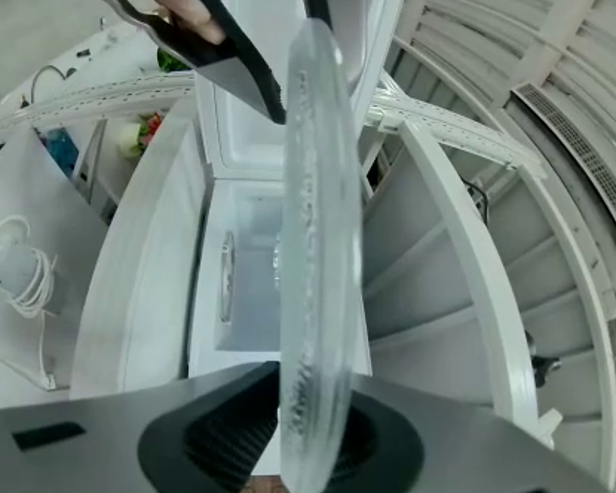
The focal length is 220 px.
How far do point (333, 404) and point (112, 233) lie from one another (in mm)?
250

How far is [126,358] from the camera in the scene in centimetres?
14.3

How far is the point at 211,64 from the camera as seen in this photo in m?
0.07

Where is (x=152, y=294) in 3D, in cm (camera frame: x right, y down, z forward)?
(-16.2, 5.1, 20.0)

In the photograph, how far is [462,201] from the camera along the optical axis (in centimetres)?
31.0

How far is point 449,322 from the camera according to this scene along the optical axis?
32.7 cm

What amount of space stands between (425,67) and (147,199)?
126.0 centimetres

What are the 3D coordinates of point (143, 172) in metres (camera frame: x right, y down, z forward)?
(-0.199, -0.092, 0.225)

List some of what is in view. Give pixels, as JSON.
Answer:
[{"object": "plate", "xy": [310, 216]}]

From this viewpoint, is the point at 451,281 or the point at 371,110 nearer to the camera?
the point at 451,281

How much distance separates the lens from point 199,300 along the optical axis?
0.956 ft

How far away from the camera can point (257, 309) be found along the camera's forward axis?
54.7 centimetres

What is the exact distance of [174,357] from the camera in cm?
24.3

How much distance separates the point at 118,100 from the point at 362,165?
2.033 ft

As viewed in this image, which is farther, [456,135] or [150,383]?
[456,135]

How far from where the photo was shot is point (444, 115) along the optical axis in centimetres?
46.1

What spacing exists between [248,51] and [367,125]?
40.9 cm
